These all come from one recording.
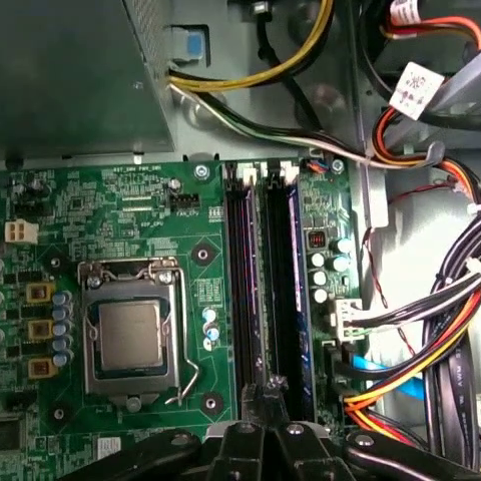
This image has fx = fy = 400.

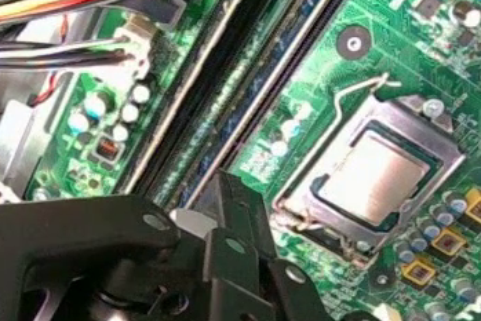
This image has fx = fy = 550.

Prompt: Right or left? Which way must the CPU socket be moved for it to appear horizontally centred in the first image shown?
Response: Right.

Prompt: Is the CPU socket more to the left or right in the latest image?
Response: Right.

